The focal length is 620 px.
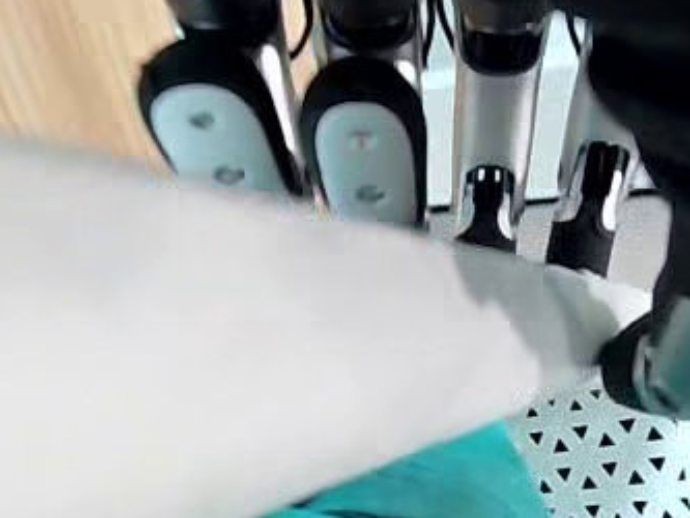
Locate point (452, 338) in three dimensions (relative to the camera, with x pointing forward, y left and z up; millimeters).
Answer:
(80, -14, -11)

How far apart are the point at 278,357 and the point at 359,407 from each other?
0.054 ft

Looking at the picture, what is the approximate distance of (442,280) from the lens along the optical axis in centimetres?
7.7

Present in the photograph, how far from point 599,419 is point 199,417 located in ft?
0.464

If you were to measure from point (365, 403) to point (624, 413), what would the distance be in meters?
0.120

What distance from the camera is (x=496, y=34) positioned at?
11.5 cm

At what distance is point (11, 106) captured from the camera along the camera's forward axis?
317 millimetres

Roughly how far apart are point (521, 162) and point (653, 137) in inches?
3.51

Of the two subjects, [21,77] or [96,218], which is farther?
[21,77]

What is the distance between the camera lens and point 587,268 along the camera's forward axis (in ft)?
0.457

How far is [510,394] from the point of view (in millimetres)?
97

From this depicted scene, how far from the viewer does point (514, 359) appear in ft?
0.300

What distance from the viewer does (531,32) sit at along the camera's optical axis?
0.374 ft

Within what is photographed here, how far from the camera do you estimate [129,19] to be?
0.378 metres

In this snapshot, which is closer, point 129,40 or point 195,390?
point 195,390

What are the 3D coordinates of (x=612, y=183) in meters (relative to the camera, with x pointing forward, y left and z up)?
(0.131, -0.059, 0.017)

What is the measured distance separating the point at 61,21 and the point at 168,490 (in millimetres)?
336

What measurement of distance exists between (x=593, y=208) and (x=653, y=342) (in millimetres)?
58

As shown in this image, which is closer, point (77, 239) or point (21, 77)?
point (77, 239)

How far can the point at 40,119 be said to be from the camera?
1.085ft

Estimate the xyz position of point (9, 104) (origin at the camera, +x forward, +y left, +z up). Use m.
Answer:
(0.316, 0.146, 0.067)
